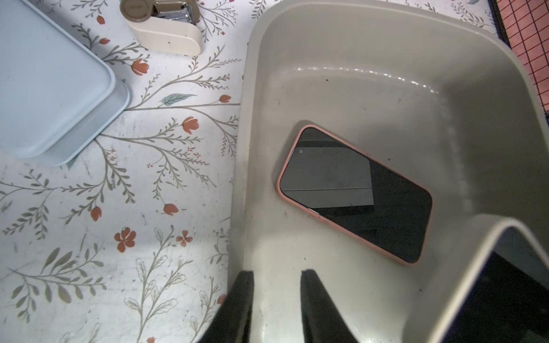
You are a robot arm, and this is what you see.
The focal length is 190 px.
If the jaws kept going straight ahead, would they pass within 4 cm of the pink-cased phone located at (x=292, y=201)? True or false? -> True.
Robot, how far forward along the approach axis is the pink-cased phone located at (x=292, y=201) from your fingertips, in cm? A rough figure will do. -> 8
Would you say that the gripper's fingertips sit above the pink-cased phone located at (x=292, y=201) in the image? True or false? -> False.
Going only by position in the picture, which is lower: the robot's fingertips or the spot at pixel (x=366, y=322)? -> The spot at pixel (x=366, y=322).
